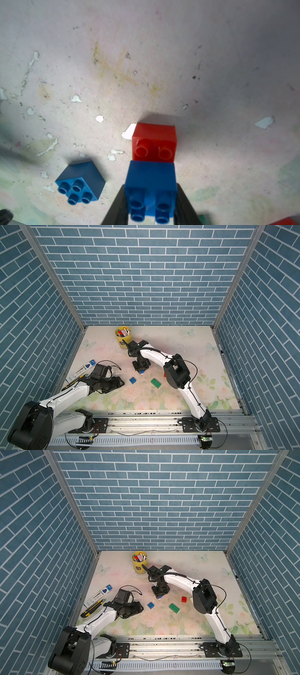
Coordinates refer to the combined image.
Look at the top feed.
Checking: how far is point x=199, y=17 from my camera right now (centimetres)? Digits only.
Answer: 7.6
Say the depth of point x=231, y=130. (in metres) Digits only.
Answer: 0.102
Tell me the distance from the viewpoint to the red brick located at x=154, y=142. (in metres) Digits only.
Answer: 0.086
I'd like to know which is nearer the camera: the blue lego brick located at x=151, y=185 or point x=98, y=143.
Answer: blue lego brick located at x=151, y=185
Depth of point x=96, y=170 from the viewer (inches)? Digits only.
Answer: 5.2
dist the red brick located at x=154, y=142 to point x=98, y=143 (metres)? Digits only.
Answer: 0.063
